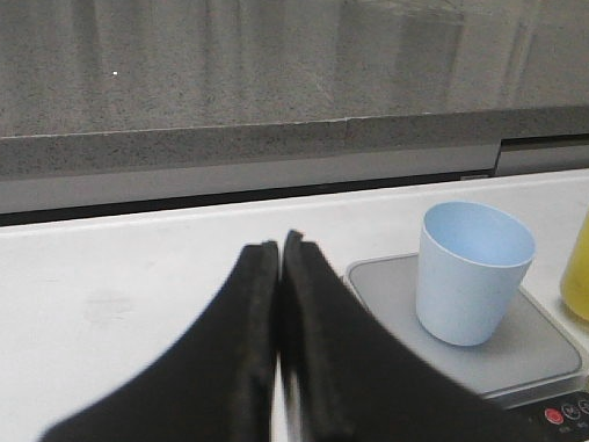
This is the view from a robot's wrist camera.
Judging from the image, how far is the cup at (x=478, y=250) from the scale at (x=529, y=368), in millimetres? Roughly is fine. 84 millimeters
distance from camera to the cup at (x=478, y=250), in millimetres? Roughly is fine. 412 millimeters
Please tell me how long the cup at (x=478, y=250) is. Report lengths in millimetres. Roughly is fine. 100 millimeters
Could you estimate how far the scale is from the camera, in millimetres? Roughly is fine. 392 millimeters
